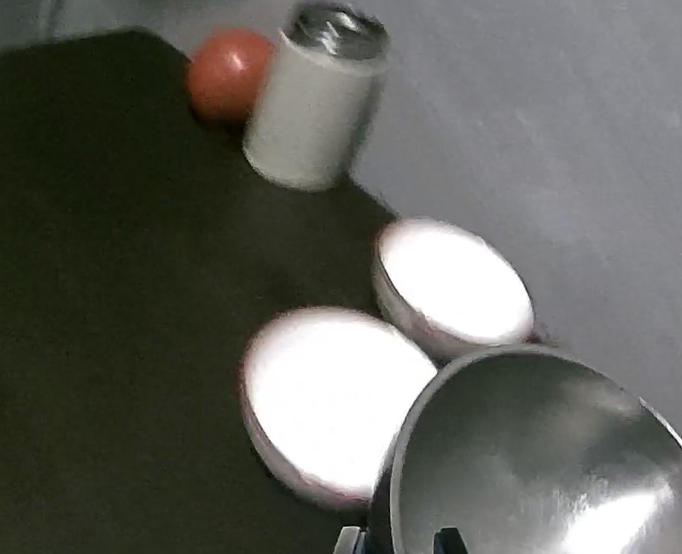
Calculate the distance from the surface at (498, 297) to the surface at (349, 144). Answer: 6.0 inches
Check the photo: how much farther is the surface at (498, 22) than the surface at (86, 490)? Answer: 4.6 inches
From the viewpoint of this shot, is the surface at (498, 297) under 9 inches away? Reply YES or NO. Answer: NO
Can you tell me whether the surface at (349, 144) or the surface at (579, 152) is closer to the camera? Answer: the surface at (579, 152)
Tell me if the surface at (488, 117) is nearer to the camera than 7 inches. Reply YES or NO. Answer: NO
depth from camera for the surface at (150, 171) Answer: 15.1 inches
